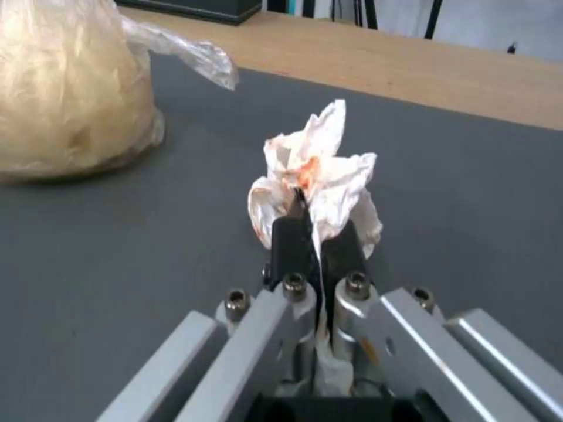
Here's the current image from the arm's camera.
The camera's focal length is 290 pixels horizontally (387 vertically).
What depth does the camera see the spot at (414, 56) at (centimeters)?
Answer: The depth is 36.4cm.
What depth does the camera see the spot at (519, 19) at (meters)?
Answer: Roughly 2.201m from the viewpoint.
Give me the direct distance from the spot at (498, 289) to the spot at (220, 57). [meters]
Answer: It comes to 0.155m.
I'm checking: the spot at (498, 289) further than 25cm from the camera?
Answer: No
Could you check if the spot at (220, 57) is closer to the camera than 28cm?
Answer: Yes
